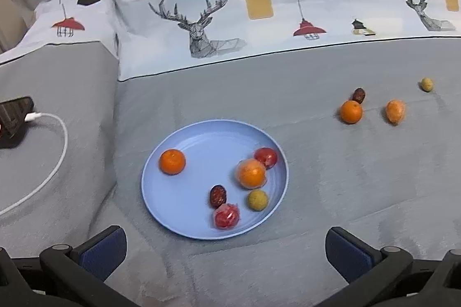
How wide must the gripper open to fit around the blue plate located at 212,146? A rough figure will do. about 196 mm
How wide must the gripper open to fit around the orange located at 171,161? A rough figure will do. about 37 mm
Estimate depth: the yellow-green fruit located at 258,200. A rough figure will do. about 376 mm
